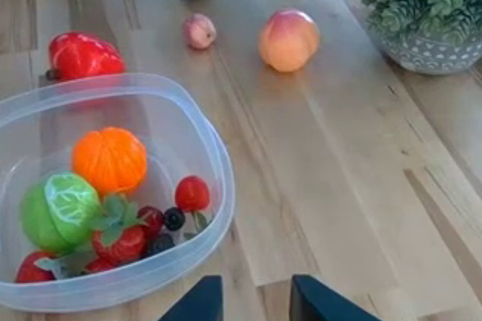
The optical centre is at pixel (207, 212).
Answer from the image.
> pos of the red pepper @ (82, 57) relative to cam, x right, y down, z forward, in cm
-10.5, -12.3, 38.9
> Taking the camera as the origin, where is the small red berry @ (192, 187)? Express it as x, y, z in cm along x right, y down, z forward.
-1.6, -1.7, 33.3
